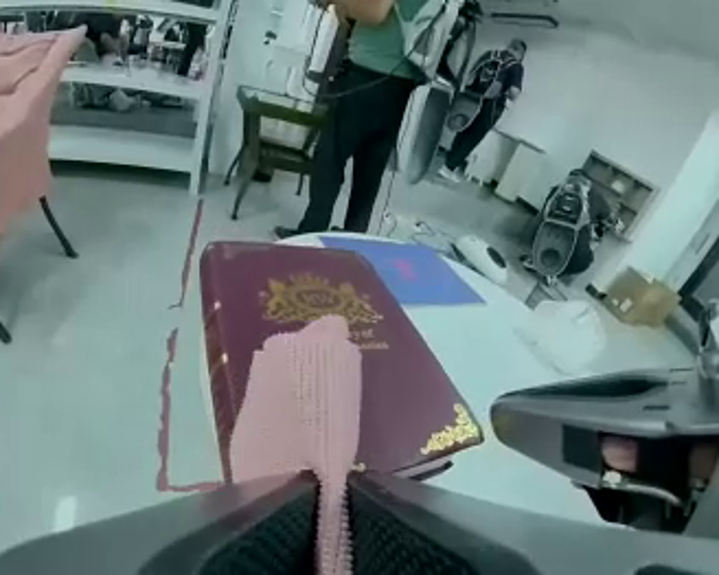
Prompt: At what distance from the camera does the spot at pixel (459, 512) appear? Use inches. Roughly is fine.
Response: 3 in

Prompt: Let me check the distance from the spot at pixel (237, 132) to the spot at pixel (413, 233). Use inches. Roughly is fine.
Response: 55 in

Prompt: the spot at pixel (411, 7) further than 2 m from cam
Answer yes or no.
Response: no

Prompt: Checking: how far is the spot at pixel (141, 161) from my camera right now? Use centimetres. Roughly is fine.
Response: 159 cm

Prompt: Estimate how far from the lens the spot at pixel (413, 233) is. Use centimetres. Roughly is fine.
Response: 242 cm

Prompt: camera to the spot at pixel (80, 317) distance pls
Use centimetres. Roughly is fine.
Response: 87 cm

